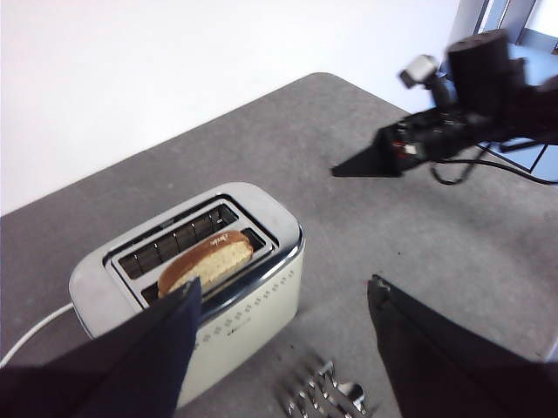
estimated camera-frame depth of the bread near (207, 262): 39.4 cm
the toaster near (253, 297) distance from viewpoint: 42.9 cm
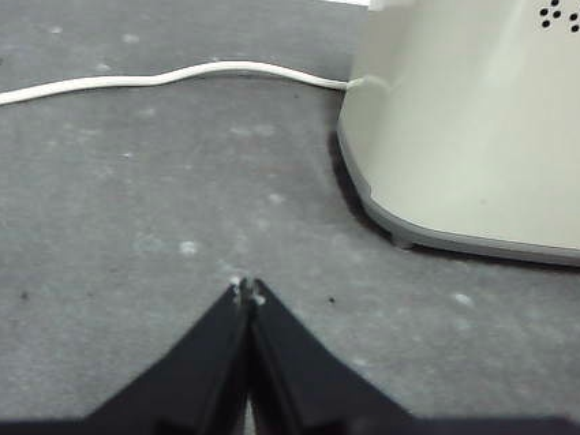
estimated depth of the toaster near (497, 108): 29.9 cm
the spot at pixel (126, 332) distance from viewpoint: 27.5 cm
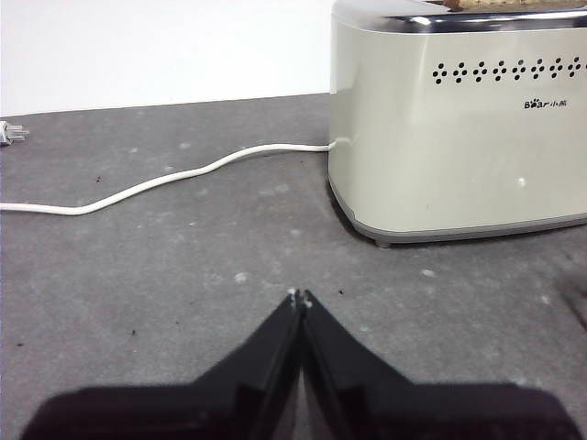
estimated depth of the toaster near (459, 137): 29.3 cm
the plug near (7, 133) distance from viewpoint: 55.6 cm
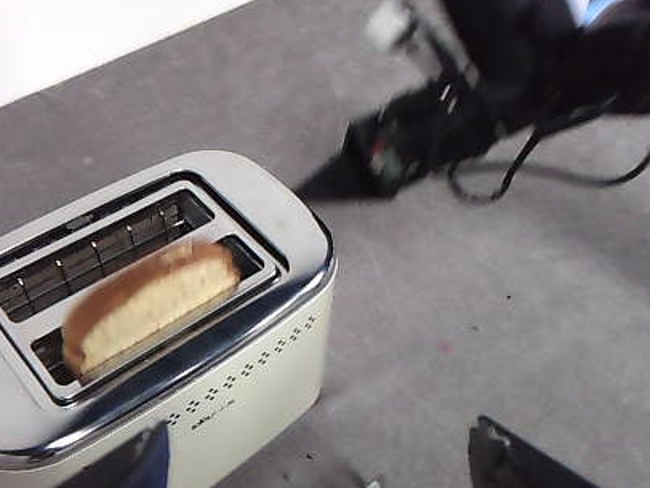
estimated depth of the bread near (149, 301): 39.0 cm
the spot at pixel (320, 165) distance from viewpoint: 78.4 cm
